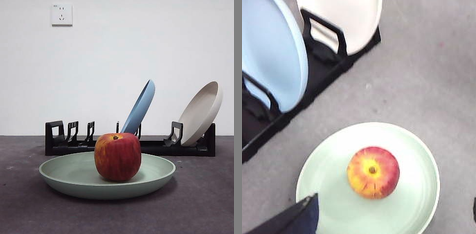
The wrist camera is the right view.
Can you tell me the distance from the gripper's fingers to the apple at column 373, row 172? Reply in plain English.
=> The gap from the gripper tips to the apple at column 373, row 172 is around 10.9 inches.
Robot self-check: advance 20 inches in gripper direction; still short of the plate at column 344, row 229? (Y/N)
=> N
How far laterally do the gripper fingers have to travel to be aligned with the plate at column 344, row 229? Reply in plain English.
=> The sideways correction needed to align the end effector with the plate at column 344, row 229 is 2.8 inches left.
